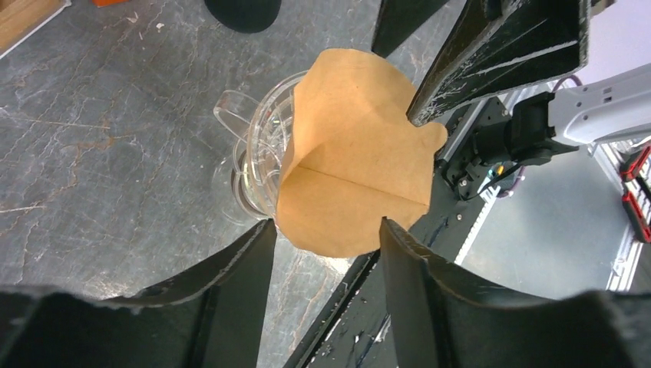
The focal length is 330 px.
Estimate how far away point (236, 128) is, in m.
0.37
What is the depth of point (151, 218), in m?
0.33
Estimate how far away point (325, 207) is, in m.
0.18
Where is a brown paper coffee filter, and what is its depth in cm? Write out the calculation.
Location: (358, 160)
Opposite edges: (345, 257), (380, 57)
Size in the image = √((380 - 345)² + (257 - 57)²) = 203 px
True size ≈ 10.9 cm
Distance from the camera = focal length × true size / size in the image = 330 × 10.9 / 203 = 17.7 cm
